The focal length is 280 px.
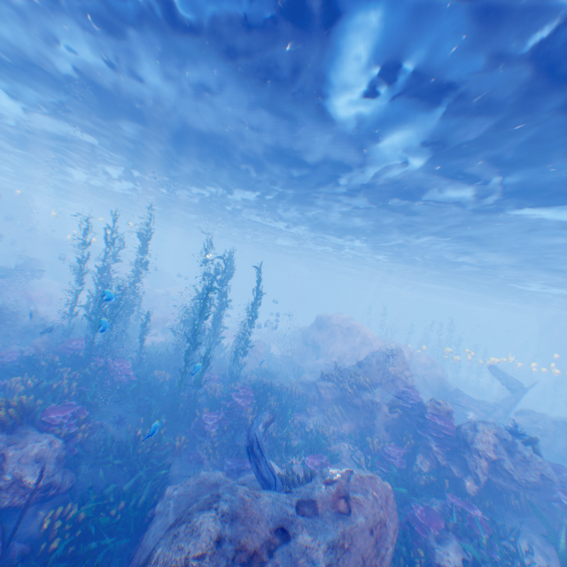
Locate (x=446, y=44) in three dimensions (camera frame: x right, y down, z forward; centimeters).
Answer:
(386, -567, 673)

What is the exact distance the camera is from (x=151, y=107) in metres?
12.4

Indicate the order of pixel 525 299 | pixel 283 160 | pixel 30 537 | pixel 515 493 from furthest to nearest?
pixel 525 299 → pixel 283 160 → pixel 515 493 → pixel 30 537

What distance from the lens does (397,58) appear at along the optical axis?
739 centimetres

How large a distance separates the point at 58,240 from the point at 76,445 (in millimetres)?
38308

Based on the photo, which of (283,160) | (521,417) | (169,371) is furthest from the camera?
(521,417)

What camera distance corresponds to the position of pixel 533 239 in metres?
17.0

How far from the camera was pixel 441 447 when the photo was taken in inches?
399

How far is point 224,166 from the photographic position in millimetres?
16891

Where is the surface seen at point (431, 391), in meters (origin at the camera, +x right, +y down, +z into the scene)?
(10.71, 7.77, 20.45)

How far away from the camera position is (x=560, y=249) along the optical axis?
17.5 metres

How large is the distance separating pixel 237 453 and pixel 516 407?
32224mm

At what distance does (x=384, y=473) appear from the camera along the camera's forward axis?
10.6 m

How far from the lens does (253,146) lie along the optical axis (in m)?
13.7

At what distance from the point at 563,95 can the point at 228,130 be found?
11.4 m

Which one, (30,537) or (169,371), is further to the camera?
(169,371)

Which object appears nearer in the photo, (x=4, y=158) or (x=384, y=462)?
(x=384, y=462)

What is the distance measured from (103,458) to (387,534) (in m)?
8.11

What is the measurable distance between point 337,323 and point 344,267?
23035 mm

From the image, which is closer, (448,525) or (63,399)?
(448,525)

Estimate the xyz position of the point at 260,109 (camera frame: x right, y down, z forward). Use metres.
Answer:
(-0.86, -6.62, 10.78)

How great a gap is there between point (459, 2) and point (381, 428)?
13540 mm

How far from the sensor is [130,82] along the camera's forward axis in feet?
36.2
